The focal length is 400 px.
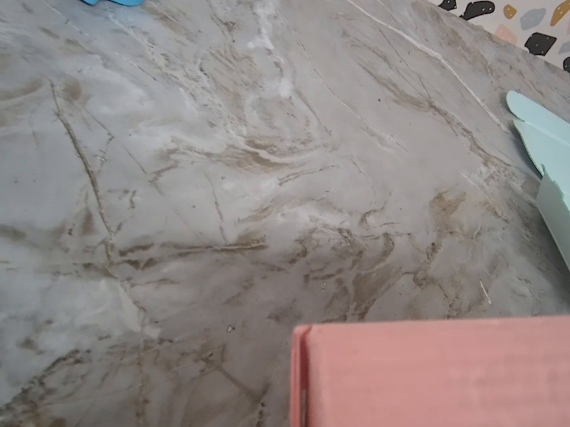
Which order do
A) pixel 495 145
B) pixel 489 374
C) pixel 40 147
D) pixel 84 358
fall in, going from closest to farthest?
pixel 489 374 → pixel 84 358 → pixel 40 147 → pixel 495 145

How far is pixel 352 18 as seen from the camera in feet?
1.42

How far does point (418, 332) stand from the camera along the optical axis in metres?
0.07

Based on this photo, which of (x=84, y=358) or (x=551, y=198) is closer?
(x=84, y=358)

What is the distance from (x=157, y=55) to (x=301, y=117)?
0.10 metres

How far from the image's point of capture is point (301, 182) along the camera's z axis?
10.76 inches

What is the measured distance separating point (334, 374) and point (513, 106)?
0.52 metres

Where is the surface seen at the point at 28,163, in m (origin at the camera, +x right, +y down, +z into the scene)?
(-0.120, -0.020, 0.202)

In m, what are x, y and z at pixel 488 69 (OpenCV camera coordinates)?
(0.259, -0.166, 0.528)

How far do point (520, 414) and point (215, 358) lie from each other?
0.15 meters

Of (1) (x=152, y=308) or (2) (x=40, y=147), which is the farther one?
(2) (x=40, y=147)

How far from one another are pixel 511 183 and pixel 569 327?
0.38 m

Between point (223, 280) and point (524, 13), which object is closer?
point (223, 280)

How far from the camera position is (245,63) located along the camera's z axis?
31.6cm

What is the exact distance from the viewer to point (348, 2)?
446 mm

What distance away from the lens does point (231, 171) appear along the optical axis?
25.2cm

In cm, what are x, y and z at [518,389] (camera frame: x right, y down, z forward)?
(3.8, 2.7, 6.1)

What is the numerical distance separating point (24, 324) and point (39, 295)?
0.01 meters

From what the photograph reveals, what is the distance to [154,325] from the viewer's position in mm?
182

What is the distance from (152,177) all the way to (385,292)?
15.3 cm

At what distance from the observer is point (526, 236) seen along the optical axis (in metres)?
0.36

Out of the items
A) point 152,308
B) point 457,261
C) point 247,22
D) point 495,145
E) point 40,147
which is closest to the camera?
point 152,308

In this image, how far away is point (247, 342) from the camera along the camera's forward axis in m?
0.20
